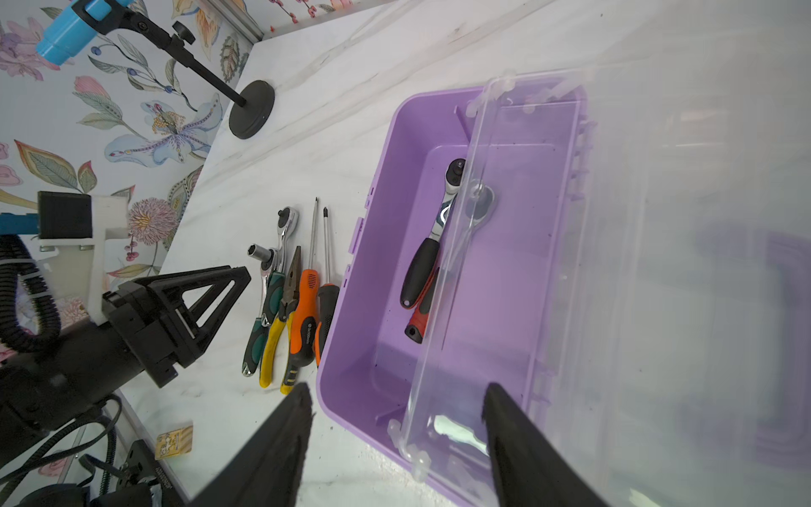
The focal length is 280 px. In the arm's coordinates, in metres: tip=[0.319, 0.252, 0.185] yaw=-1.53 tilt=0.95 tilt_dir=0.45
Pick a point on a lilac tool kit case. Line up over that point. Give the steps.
Lilac tool kit case: at (623, 289)
Spot straight below the gripper: (491, 375)
Error right in the image ~ 0.102 m
Error up in the image ~ 0.055 m
Image right, in the arm's axes = (cos(yaw), sin(yaw)) = (cos(-1.53), sin(-1.53)) = (0.041, -0.999)
Image up, in the arm's axes = (-sin(yaw), cos(yaw)) = (0.999, 0.041)
Move = error right * image right + error up * image up = 0.102 * (0.041, -0.999) + 0.055 * (0.999, 0.041) = (0.059, -0.100) m
Target = tip + move = (0.319, 0.252) + (0.059, -0.100) = (0.378, 0.152) m
Length of the move = sqrt(0.059**2 + (-0.100)**2) = 0.116 m
Already lined up (within 0.02 m)? 0.116 >= 0.02, so no
